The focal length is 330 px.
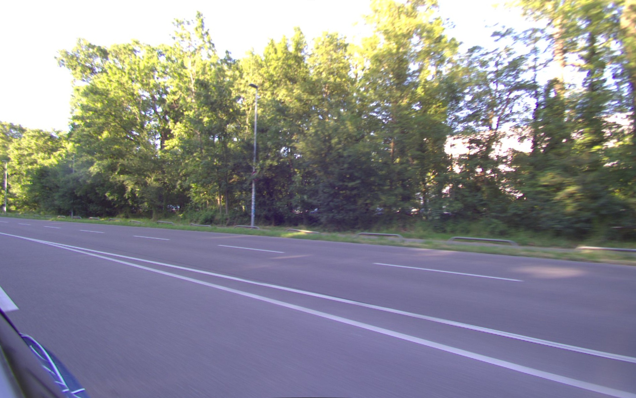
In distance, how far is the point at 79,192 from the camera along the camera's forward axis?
33521mm

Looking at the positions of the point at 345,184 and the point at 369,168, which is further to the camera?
the point at 369,168

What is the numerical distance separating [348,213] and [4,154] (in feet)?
270

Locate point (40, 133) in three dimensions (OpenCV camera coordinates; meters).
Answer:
(-47.20, -10.85, 57.21)

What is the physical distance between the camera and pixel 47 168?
146ft

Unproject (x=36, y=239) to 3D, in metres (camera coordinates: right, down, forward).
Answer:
(-11.79, 1.75, 14.11)

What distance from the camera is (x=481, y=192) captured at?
14323 millimetres

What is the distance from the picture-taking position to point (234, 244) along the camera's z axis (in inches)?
461

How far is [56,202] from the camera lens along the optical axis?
4235cm

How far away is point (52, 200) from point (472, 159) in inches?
1973

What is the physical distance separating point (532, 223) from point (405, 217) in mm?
6196

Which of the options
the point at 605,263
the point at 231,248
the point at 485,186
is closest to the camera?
the point at 605,263

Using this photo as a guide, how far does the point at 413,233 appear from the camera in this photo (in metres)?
14.8

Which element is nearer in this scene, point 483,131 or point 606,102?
point 606,102

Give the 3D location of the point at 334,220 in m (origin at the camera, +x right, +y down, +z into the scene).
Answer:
(1.13, 1.16, 17.46)

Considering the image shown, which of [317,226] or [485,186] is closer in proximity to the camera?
[485,186]

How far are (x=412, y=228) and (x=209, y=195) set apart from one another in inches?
634

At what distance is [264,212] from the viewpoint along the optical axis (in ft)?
67.7

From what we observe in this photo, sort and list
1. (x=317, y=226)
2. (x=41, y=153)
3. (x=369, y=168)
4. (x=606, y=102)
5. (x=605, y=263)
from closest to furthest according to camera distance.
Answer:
(x=605, y=263), (x=606, y=102), (x=369, y=168), (x=317, y=226), (x=41, y=153)

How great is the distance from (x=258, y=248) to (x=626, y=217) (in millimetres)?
11955

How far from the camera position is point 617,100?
42.2 feet

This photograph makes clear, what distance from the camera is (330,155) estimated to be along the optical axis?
55.1ft

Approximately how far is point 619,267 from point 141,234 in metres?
17.6
